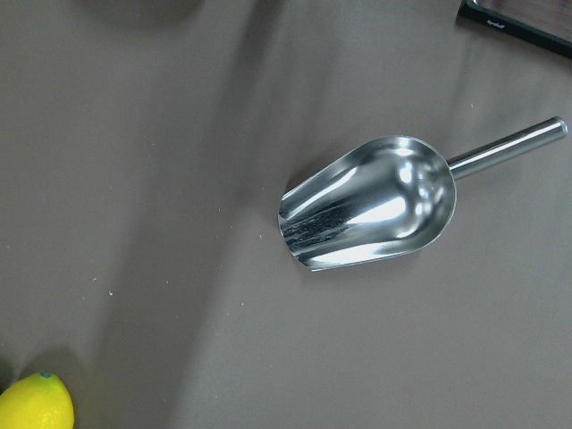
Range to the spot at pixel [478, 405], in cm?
Around 37.5 cm.

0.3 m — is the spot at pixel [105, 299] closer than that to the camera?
No

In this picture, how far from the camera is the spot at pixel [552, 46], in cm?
Depth: 36.8 cm.

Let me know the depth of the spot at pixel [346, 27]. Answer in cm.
Somewhere near 36.9 cm.

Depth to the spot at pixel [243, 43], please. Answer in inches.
Maybe 14.5 in.

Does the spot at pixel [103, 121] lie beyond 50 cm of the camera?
No

